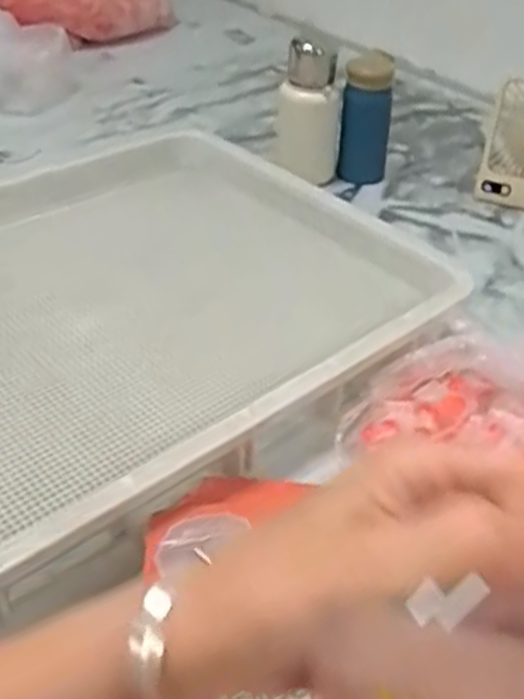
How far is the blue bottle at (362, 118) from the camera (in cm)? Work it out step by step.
Endpoints: (372, 50), (359, 185)
Real size ≈ 18.5 cm
Apparent size = √((372 − 359)² + (185 − 50)²) = 136 px
Focal length ≈ 780 px
Distance from the camera = focal length × real size / apparent size = 780 × 18.5 / 136 = 106.1 cm
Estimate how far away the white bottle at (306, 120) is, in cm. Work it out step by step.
Endpoints: (314, 41), (303, 178)
Real size ≈ 18.5 cm
Apparent size = √((314 − 303)² + (178 − 41)²) = 137 px
Distance from the camera = focal length × real size / apparent size = 780 × 18.5 / 137 = 105.3 cm
